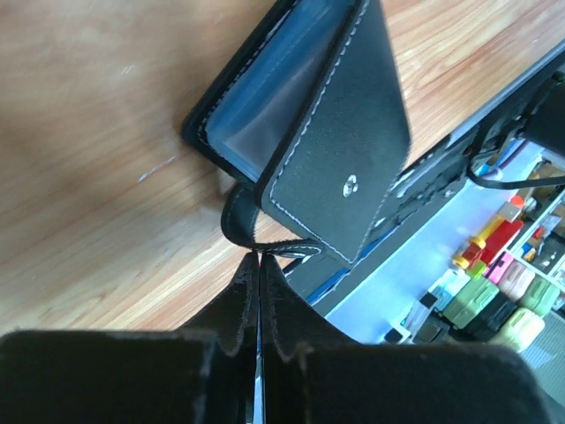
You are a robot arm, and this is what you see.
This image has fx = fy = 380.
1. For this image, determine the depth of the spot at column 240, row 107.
Close to 11 centimeters.
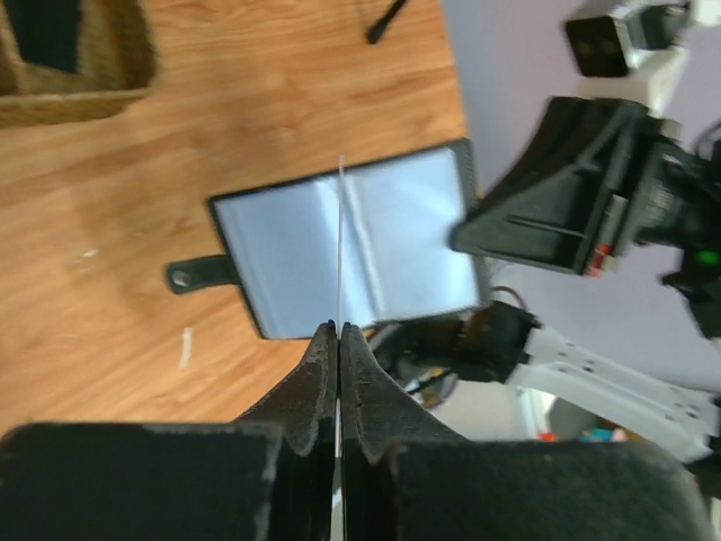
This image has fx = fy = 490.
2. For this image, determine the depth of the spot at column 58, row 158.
Close to 32 centimeters.
